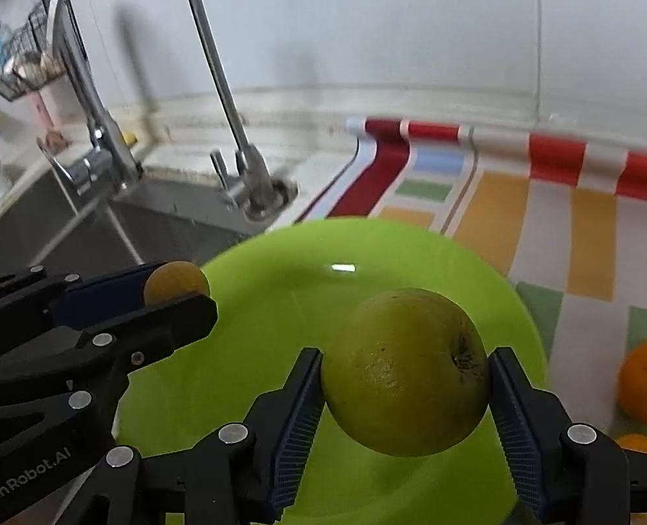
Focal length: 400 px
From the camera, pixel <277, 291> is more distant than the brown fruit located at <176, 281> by 4 in.
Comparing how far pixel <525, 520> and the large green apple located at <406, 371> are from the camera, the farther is pixel <525, 520>.
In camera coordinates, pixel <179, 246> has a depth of 15 in.
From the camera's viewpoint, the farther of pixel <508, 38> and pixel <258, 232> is pixel <258, 232>.
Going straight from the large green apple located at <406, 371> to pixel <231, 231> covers 11 in.
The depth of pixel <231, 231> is 14 in.
